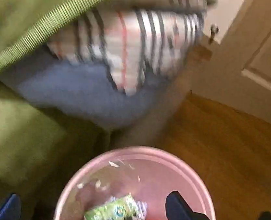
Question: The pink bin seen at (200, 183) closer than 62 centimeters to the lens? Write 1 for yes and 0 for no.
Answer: 1

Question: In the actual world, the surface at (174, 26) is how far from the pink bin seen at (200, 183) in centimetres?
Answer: Roughly 24.8 centimeters

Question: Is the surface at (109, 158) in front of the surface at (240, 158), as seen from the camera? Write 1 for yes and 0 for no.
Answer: 1

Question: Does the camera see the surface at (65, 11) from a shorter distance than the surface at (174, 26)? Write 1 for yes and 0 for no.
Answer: 1

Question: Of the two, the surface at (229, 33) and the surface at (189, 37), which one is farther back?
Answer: The surface at (229, 33)

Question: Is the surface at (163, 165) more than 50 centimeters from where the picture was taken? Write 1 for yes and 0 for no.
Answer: 0

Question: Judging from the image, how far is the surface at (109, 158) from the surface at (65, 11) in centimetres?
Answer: Roughly 21.8 centimeters

